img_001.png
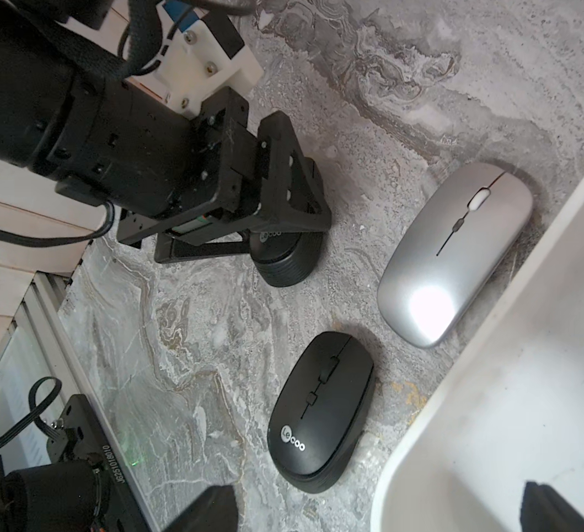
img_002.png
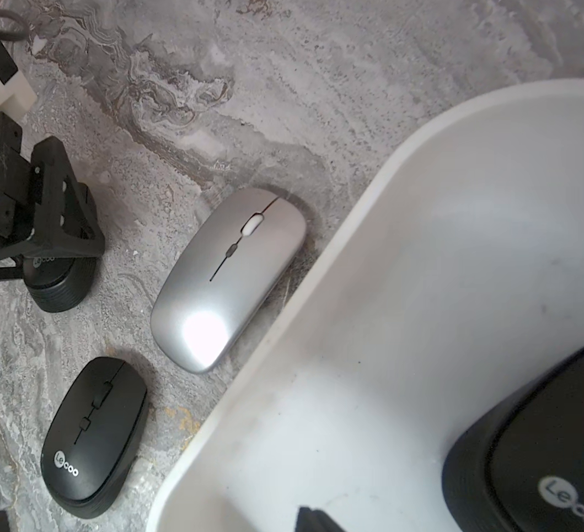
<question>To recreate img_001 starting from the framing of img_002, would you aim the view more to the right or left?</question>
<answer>left</answer>
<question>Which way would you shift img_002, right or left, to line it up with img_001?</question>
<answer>right</answer>
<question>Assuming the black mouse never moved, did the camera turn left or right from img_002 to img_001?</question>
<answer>left</answer>
